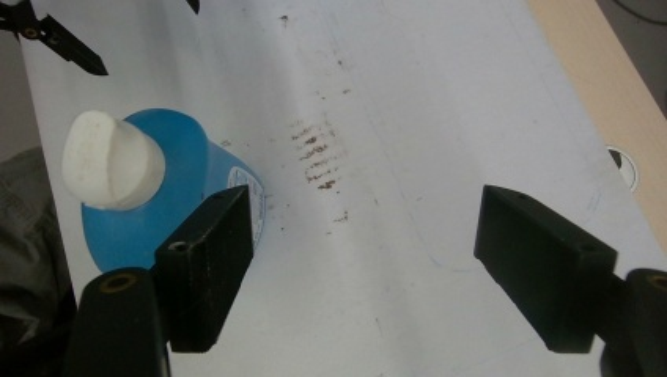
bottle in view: yes
